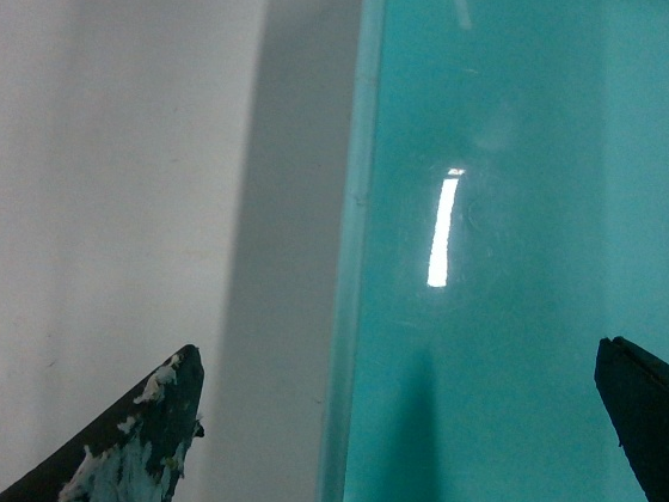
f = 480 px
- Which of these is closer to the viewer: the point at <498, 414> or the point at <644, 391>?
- Between the point at <498, 414> and the point at <644, 391>, the one that comes first in depth is the point at <644, 391>.
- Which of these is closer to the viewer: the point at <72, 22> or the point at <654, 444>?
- Between the point at <72, 22> and the point at <654, 444>, the one that comes first in depth is the point at <654, 444>.
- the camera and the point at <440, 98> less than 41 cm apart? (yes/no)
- Yes.
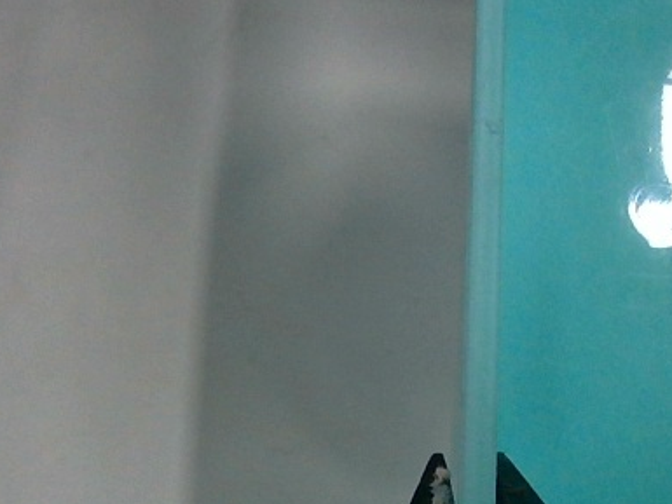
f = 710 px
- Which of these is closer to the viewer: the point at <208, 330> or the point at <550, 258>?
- Between the point at <208, 330> and the point at <550, 258>, the one that comes first in depth is the point at <550, 258>.
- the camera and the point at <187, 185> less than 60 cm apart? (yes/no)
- Yes.
